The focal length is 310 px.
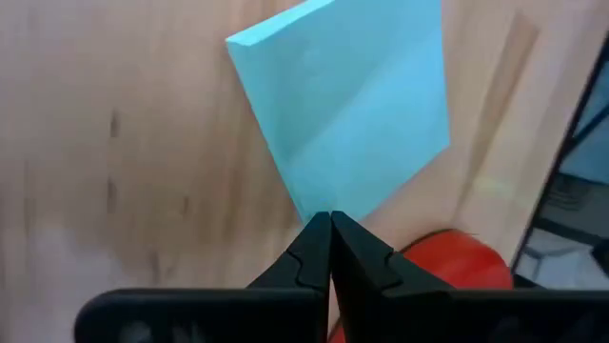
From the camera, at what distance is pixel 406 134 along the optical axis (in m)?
0.13

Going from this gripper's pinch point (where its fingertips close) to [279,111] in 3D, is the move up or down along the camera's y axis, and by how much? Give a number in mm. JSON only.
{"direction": "up", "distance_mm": 38}

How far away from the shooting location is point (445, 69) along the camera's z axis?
0.465ft

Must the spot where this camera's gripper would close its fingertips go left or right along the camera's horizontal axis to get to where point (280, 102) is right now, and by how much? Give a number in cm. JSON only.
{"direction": "left", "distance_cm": 1.8}

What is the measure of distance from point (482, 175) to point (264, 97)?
16.5 cm

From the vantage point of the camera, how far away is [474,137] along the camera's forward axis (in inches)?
6.89

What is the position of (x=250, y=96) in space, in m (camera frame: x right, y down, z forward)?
(-0.016, -0.022, 0.089)

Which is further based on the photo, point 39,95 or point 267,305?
point 39,95

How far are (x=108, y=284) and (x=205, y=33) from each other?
76 mm

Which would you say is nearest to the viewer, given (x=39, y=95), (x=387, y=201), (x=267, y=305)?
(x=267, y=305)

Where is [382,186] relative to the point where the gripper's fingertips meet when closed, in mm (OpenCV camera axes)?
(23, -14, 25)

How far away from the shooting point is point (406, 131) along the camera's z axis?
133 mm

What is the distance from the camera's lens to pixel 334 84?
0.339 ft

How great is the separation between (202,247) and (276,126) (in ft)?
0.15

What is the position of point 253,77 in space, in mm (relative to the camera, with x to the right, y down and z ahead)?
(-15, -27, 87)

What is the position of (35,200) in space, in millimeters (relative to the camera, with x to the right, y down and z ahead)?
(-64, 6, 73)

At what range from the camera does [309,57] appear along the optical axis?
0.10 meters

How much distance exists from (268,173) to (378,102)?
5.0cm

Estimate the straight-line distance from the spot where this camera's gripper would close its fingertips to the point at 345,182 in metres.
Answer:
0.02

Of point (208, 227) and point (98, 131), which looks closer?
point (98, 131)

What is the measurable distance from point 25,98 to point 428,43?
131mm

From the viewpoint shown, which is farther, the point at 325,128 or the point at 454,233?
the point at 454,233

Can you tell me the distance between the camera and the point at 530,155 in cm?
22.9

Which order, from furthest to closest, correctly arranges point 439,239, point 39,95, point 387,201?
point 439,239 → point 387,201 → point 39,95

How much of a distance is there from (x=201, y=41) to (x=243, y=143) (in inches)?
1.23

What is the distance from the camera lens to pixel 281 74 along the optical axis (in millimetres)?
91

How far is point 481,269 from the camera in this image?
18.0cm
